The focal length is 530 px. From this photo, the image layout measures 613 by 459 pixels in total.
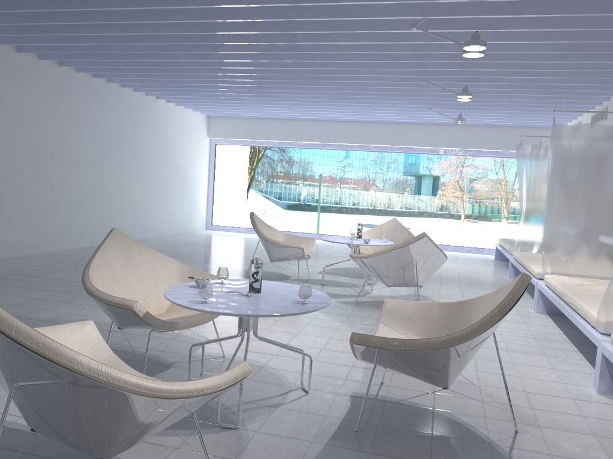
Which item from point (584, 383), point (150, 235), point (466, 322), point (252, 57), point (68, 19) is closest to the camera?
point (466, 322)

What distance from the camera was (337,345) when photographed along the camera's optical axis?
146 inches

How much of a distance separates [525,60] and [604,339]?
10.3 feet

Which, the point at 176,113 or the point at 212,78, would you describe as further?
the point at 176,113

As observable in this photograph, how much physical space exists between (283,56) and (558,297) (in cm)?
370

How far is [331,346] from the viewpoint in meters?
3.67

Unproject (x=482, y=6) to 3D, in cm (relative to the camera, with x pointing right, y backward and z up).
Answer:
(132, -399, 168)

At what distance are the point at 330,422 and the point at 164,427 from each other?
39.7 inches

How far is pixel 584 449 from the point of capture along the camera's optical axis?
2368 mm

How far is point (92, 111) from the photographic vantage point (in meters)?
7.69

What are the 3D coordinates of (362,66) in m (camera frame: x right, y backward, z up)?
(0.63, -5.97, 1.84)

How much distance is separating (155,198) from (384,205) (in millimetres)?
5303

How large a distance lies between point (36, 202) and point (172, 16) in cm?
348

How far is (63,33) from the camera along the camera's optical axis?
5.31 metres

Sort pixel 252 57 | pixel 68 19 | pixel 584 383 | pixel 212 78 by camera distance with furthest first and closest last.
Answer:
pixel 212 78 → pixel 252 57 → pixel 68 19 → pixel 584 383

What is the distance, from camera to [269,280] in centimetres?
607

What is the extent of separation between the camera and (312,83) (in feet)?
23.6

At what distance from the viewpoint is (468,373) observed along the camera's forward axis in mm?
3295

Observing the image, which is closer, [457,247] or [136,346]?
[136,346]

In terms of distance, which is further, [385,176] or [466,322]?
[385,176]

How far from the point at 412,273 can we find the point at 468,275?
2.81m

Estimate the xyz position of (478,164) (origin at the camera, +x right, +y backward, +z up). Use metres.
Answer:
(3.80, -11.75, 1.45)

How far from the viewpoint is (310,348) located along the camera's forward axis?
3.59 metres
